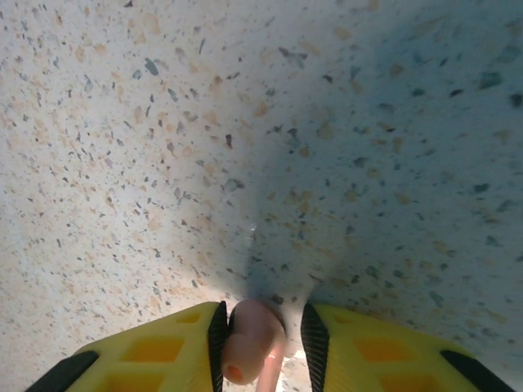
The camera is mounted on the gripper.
end effector tip to the salmon-pink earbud at <249, 339> distance (centimetres) = 1
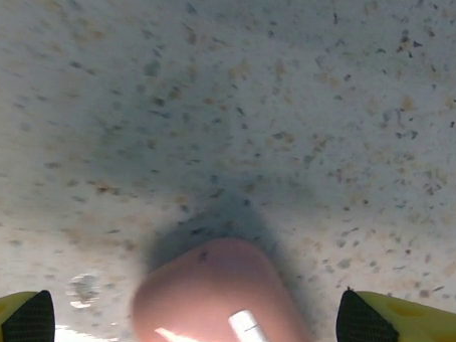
end effector tip to the salmon-pink pebble-shaped plastic case at <223, 323> distance (centimetres) = 2
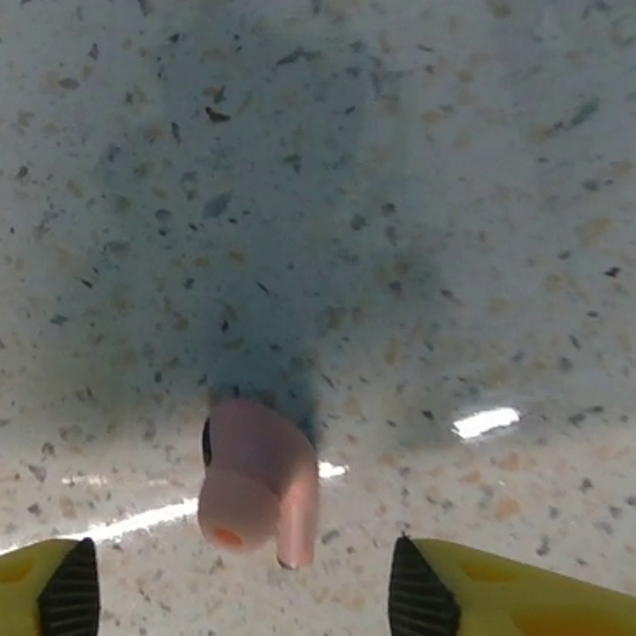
end effector tip to the pink earbud at <260, 489> distance (centimetres) = 1
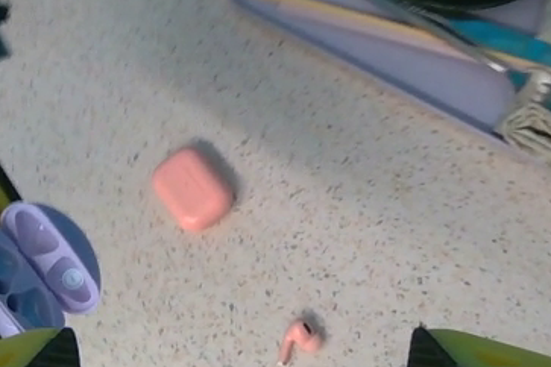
end effector tip to the lilac charging case at <22, 266> distance (centimetres) = 14
